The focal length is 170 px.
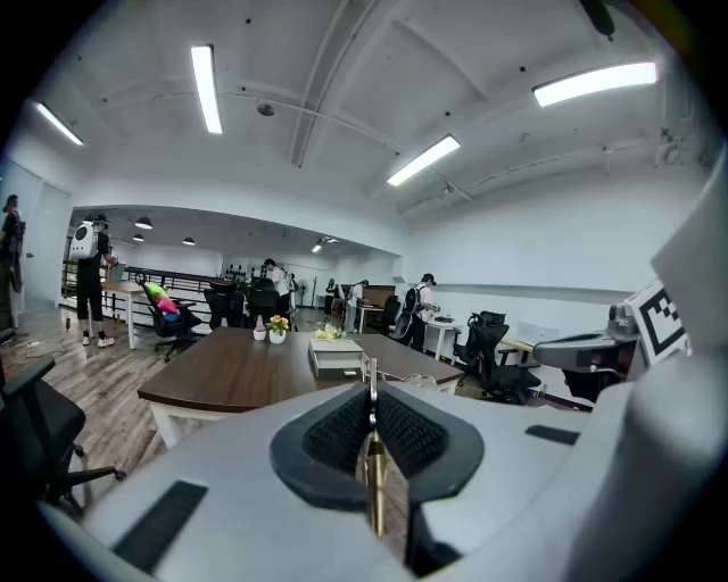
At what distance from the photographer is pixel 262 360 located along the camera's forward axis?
59.4cm

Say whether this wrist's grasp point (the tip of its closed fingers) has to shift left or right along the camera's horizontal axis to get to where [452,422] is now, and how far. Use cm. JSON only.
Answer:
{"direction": "right", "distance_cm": 2.5}

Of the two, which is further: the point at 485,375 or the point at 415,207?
the point at 415,207

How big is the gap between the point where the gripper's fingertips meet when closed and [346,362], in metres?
0.69

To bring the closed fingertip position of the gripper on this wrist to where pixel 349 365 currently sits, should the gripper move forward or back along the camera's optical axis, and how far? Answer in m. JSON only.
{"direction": "forward", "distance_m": 0.597}

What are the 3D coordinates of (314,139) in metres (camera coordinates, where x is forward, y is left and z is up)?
(2.128, 0.839, 2.472)

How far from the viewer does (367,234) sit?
11.606 ft

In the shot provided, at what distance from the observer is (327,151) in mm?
2446

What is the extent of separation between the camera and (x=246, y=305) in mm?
2038

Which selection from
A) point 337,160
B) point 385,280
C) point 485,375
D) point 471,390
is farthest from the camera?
point 385,280

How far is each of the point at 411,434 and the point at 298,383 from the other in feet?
1.80

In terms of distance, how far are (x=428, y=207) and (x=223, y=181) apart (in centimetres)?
397.2

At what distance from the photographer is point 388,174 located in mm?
2771

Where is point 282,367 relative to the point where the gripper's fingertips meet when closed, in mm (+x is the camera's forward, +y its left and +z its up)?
(470, 326, -228)

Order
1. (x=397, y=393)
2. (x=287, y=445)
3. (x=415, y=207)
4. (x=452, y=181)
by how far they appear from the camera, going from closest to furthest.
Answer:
(x=287, y=445) < (x=397, y=393) < (x=452, y=181) < (x=415, y=207)

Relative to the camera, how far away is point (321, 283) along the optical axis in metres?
5.25

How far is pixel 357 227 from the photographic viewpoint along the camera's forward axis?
3.42 metres

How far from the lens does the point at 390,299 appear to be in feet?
13.60

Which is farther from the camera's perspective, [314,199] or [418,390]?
[314,199]

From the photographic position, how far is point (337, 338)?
0.96 meters

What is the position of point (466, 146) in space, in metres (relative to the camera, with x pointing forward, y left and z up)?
(1.666, -1.331, 1.968)

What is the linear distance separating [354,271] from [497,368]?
4.81 meters

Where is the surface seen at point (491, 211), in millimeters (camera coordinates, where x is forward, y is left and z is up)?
(2251, -2013, 1315)

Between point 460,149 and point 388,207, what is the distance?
2110 mm

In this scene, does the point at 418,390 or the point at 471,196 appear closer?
the point at 418,390

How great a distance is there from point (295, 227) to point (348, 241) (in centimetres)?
109.5

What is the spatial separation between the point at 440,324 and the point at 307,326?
3.24m
